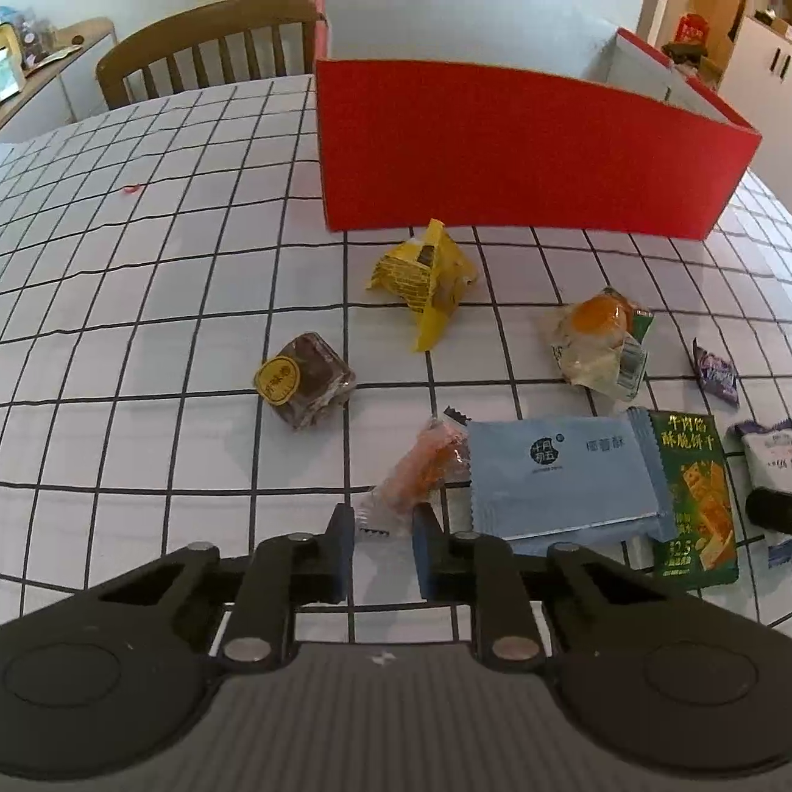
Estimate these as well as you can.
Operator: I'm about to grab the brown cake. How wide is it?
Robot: Maybe 3.4 cm.
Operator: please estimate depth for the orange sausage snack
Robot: 17.0 cm, roughly.
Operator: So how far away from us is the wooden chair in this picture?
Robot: I'd estimate 64.4 cm.
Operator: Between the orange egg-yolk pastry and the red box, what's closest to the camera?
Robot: Closer: the orange egg-yolk pastry
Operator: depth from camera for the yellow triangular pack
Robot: The yellow triangular pack sits about 19.1 cm away.
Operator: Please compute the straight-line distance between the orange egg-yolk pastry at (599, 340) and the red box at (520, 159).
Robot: I get 11.0 cm.
